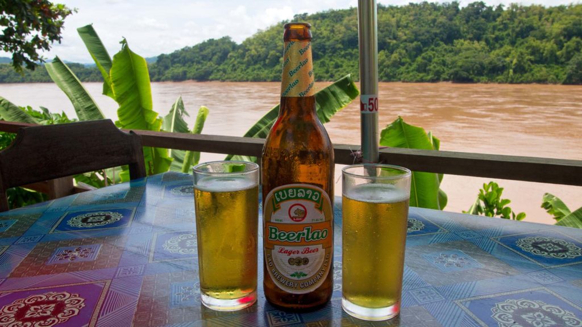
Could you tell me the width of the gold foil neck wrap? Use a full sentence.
To fit around the gold foil neck wrap, the fingers should spread 0.029 m.
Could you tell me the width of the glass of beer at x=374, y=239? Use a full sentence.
To fit around the glass of beer at x=374, y=239, the fingers should spread 0.063 m.
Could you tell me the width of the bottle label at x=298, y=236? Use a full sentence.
To fit around the bottle label at x=298, y=236, the fingers should spread 0.069 m.
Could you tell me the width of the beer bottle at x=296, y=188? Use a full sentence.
To fit around the beer bottle at x=296, y=188, the fingers should spread 0.068 m.
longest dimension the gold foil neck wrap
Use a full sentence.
The span of the gold foil neck wrap along its longest direction is 0.055 m.
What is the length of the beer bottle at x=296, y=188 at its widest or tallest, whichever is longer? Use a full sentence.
In the real world, the longest dimension of the beer bottle at x=296, y=188 is about 0.288 m.
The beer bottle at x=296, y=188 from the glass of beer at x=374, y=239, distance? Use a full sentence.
A straight line from the beer bottle at x=296, y=188 to the glass of beer at x=374, y=239 would be 0.092 m long.
